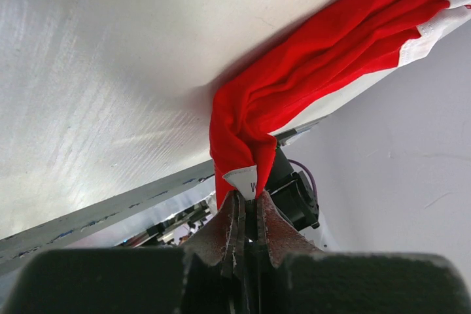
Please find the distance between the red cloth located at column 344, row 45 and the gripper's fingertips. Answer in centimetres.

9.0 centimetres

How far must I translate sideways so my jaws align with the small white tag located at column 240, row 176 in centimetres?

0.4 centimetres to the left

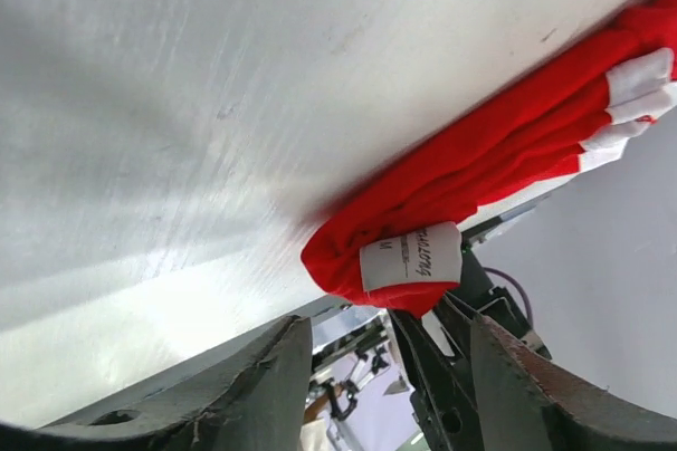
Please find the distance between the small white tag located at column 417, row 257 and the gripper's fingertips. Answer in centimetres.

4.5 centimetres

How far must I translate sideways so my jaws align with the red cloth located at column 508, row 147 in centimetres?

4.4 centimetres to the right

